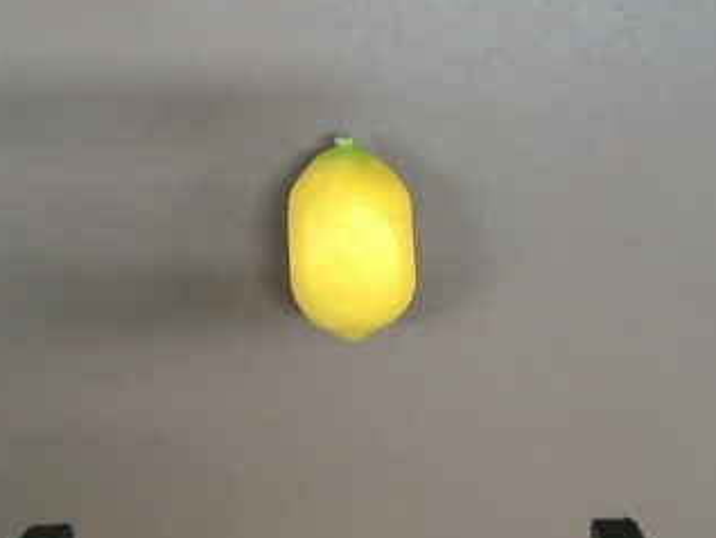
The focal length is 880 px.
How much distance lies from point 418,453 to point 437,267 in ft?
0.334

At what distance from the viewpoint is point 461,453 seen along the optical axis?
467 millimetres

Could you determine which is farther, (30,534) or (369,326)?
(369,326)

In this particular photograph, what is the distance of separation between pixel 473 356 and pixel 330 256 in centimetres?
11.5

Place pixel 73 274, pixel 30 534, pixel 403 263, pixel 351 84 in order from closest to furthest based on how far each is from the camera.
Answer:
pixel 30 534, pixel 403 263, pixel 351 84, pixel 73 274

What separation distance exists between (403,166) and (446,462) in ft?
0.526

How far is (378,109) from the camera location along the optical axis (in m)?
0.416

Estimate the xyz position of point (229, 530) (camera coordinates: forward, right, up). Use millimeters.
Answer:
(480, -69, -139)

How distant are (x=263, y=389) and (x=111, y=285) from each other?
0.304ft

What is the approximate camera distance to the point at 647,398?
18.00 inches

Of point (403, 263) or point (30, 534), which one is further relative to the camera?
point (403, 263)

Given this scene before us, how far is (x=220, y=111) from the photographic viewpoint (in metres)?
0.418

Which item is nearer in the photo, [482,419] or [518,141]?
[518,141]

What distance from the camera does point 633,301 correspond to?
44.2cm

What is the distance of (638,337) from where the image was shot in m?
0.448

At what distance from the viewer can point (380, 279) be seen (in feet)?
1.239

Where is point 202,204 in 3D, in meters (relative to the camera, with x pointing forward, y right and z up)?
(0.430, -0.076, 0.032)

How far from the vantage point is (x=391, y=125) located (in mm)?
419

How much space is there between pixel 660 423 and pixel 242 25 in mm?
295

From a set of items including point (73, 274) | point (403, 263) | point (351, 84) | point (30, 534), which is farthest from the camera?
point (73, 274)

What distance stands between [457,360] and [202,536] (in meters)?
0.168

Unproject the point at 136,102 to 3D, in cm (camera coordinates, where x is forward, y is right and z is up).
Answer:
(41.7, -10.5, 7.9)

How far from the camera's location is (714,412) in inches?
18.07
